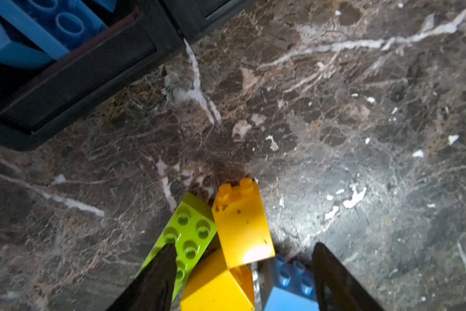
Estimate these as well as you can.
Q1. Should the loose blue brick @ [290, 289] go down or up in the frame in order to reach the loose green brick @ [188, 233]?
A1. up

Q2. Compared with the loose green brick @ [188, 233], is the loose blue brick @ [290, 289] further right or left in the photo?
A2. right

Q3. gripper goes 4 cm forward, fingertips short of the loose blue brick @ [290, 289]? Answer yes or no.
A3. no

